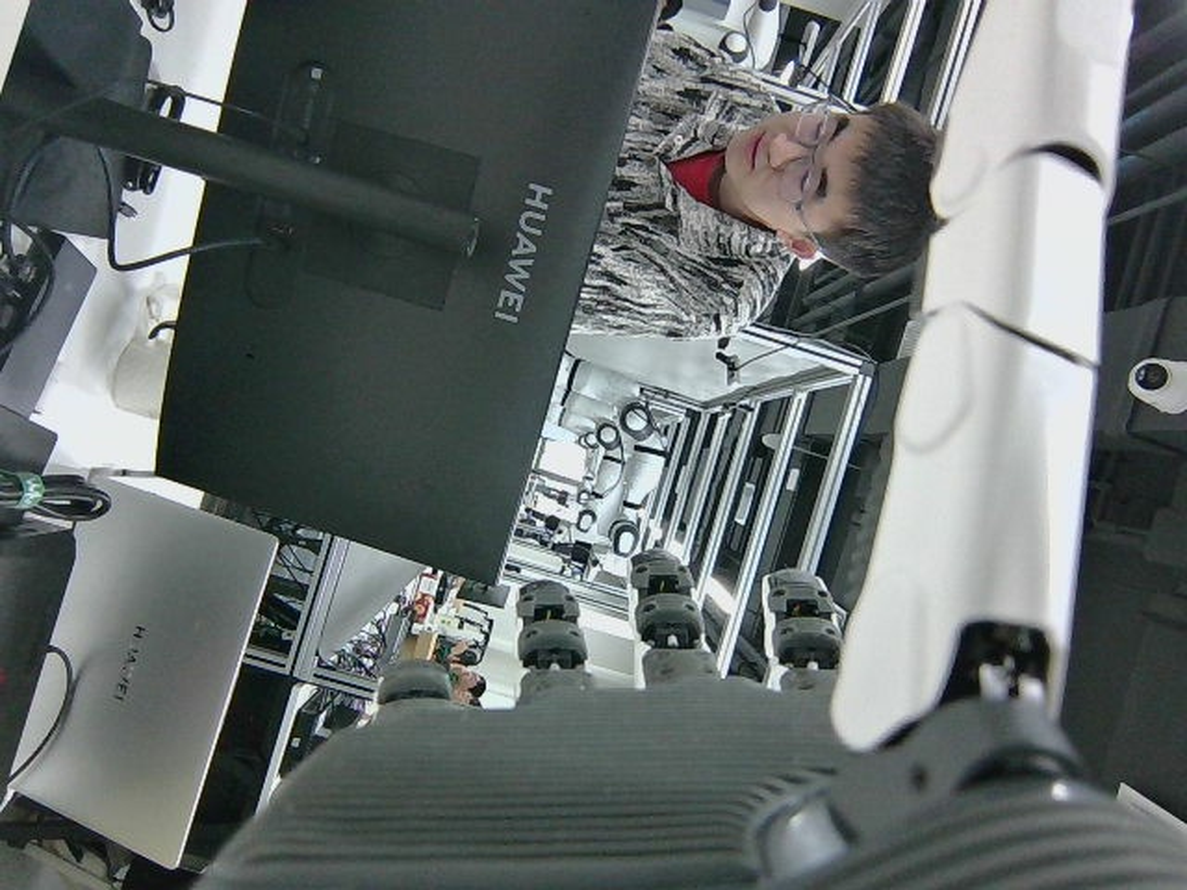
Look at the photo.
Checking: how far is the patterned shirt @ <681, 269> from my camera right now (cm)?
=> about 130.4 cm
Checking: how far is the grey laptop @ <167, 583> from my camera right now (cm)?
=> about 80.8 cm
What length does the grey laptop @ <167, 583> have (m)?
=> about 0.311 m
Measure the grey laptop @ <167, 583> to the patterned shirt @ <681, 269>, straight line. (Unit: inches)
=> about 32.7 in
